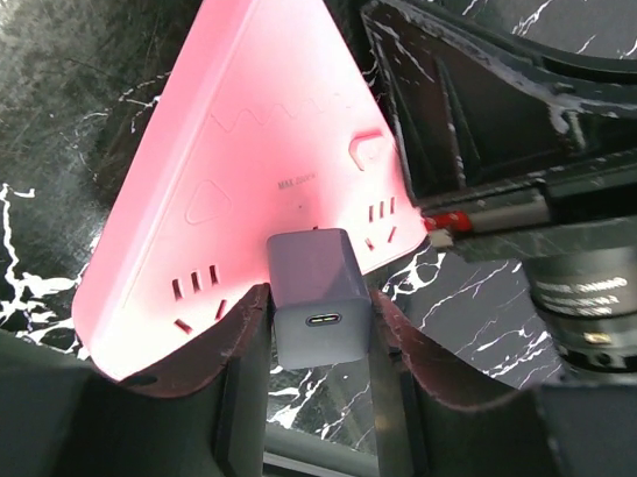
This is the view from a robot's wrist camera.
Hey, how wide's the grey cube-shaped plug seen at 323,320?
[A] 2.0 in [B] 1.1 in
[B] 1.1 in
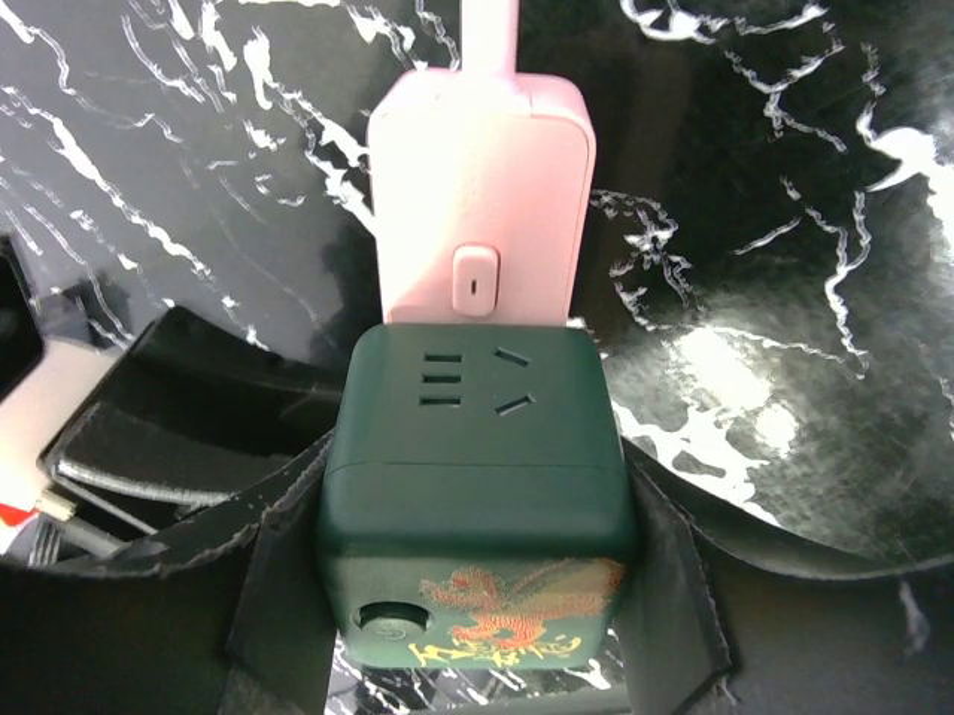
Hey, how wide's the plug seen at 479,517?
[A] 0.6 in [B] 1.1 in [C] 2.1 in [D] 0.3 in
[C] 2.1 in
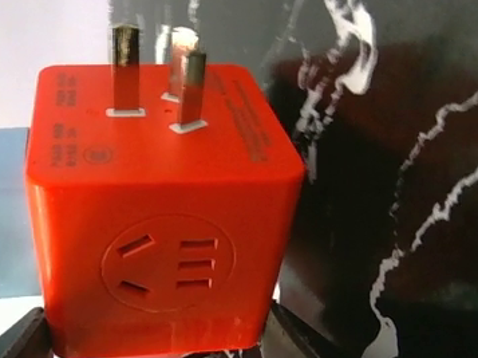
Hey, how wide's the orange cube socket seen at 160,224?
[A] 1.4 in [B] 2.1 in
[B] 2.1 in
